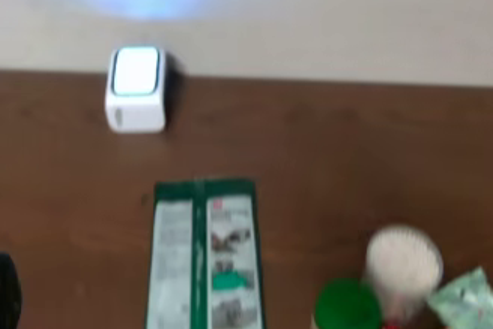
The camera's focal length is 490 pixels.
Prompt: For someone looking through this camera's viewfinder, is the white-lidded jar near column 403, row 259 on their right or left?
Response: right

Prompt: If an object sitting exactly at the photo's centre swapped places with the white-lidded jar, which way would the white-lidded jar move, left or right?
Response: left

